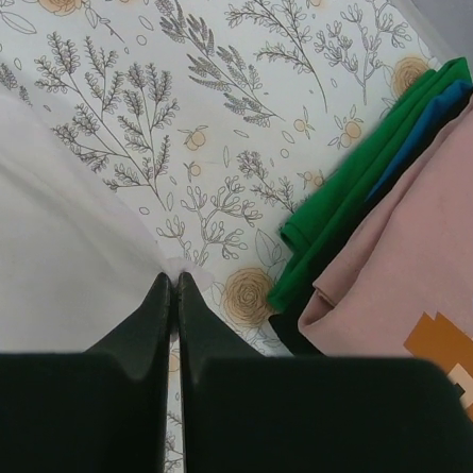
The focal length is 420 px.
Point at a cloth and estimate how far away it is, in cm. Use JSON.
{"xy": [331, 212], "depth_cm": 27.2}
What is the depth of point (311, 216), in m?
0.270
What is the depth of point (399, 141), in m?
0.282
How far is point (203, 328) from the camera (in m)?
0.093
